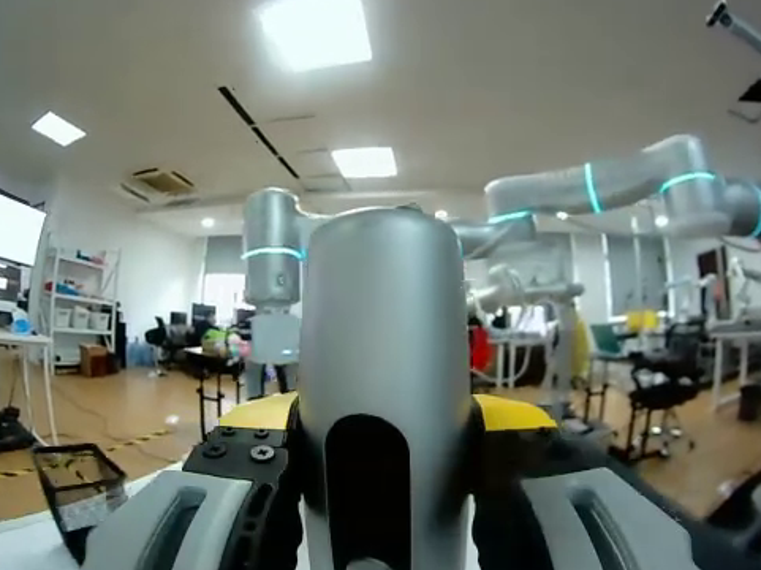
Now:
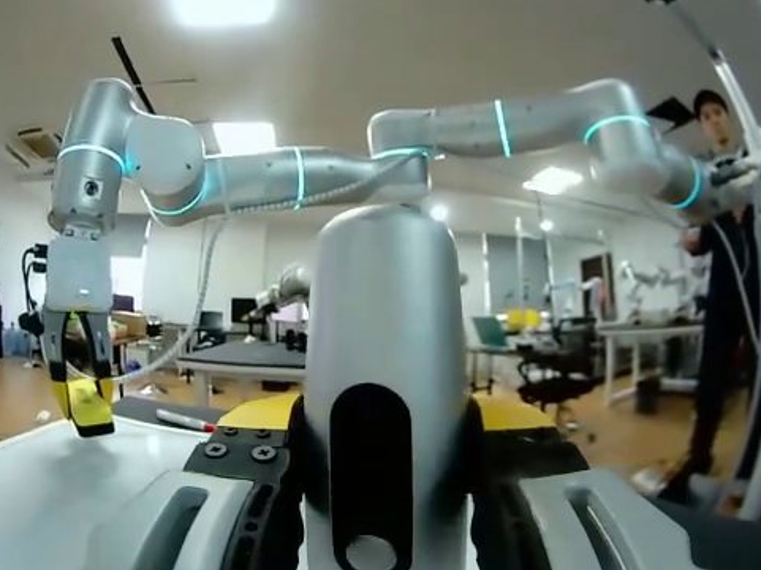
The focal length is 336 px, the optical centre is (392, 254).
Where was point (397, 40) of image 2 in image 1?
[495, 60]
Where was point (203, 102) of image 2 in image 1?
[320, 134]
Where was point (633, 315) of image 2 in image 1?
[743, 315]
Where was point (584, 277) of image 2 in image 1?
[701, 274]
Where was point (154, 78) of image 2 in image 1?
[268, 117]
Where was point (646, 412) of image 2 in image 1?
[746, 418]
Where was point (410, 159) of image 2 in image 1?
[521, 221]
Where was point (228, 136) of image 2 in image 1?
[348, 162]
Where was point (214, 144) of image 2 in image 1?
[336, 170]
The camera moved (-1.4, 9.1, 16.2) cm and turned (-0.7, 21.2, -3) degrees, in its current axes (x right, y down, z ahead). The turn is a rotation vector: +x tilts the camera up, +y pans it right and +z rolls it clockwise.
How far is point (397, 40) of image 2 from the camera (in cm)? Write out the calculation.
Same point in image 1: (495, 60)
Lens distortion: too large to triangulate
Depth ≈ 189.4 cm
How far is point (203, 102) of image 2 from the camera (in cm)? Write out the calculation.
Same point in image 1: (320, 134)
Lens distortion: too large to triangulate
Depth ≈ 229.6 cm
